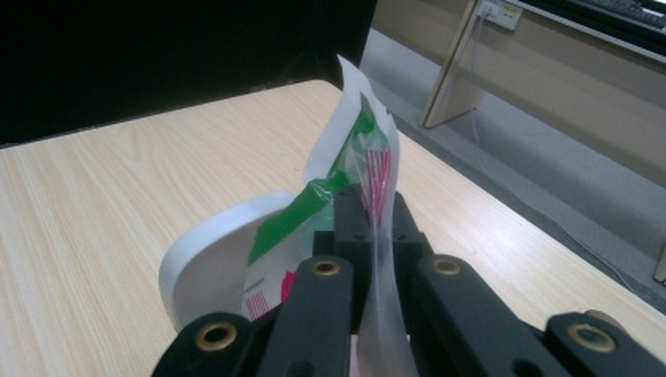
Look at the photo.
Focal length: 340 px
**Roughly how far is the table at pixel (102, 204) from the surface at (630, 288) in the actual scene? Use a full sentence.**
Going straight from the table at pixel (102, 204) to the surface at (630, 288) covers 177.9 centimeters.

**If I'm looking through this camera, how far away is the table at pixel (102, 204)? Use a full sentence.**
Seen from the camera, the table at pixel (102, 204) lies at a depth of 34.1 centimeters.

**The surface at (632, 266) vs the surface at (241, 244): how much deeper into the scene is the first? Use a full sentence.**
How much farther the surface at (632, 266) is than the surface at (241, 244) from the camera: 130.6 centimeters.

